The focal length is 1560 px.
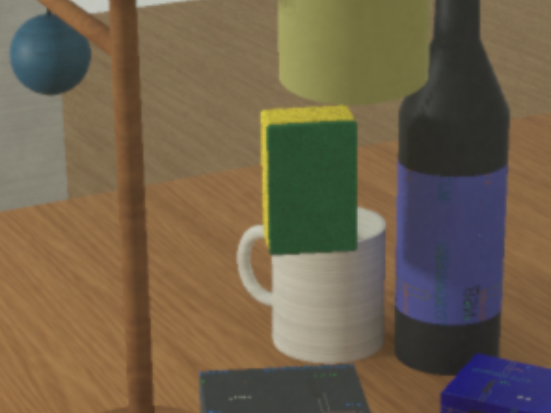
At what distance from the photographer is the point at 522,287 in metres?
1.274

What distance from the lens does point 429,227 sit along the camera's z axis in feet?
3.581

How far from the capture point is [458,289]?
1.102 metres

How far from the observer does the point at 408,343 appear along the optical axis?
1133 millimetres

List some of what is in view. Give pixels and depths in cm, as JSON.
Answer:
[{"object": "sponge", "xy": [309, 179], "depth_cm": 102.9}, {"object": "bottle", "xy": [451, 185], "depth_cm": 107.6}, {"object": "ball", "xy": [49, 54], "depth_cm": 105.1}]

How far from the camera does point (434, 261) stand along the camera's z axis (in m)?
1.098

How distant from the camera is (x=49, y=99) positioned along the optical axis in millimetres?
2908

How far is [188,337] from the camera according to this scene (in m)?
1.188

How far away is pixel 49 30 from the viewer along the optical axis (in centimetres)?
105.4
